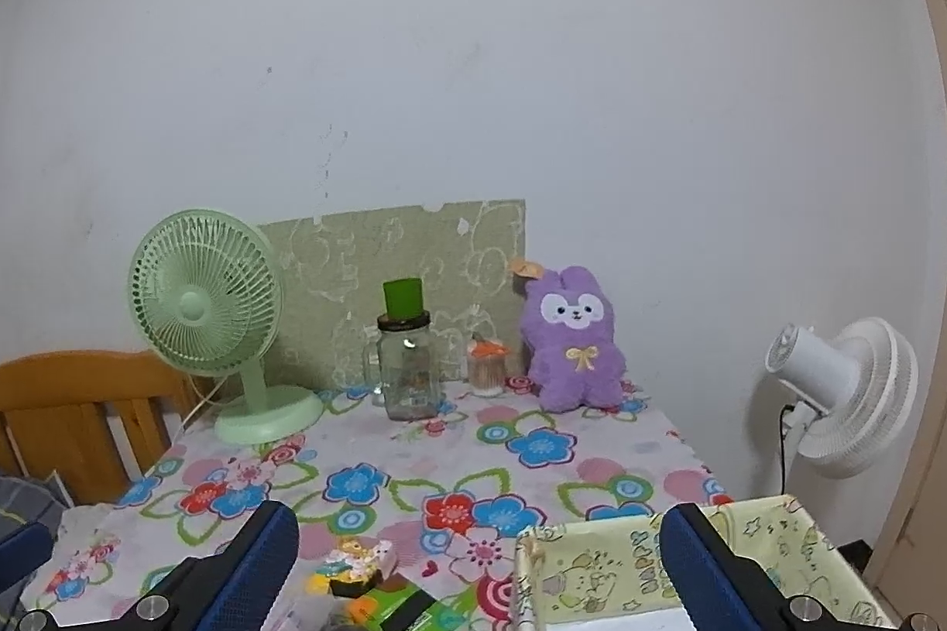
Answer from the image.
Query: Based on the image, is the purple plush bunny @ [566, 318] less than 25 centimeters across? Return a boolean.
Result: true
Query: With the green cap @ [403, 294] as the reference, is the purple plush bunny @ [566, 318] to its left or right in the image?
Result: right
